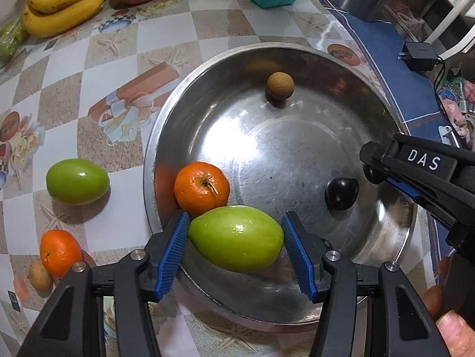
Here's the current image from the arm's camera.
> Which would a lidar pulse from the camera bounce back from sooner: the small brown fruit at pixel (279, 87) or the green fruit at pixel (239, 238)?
The green fruit
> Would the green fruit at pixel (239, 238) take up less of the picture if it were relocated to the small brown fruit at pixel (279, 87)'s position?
Yes
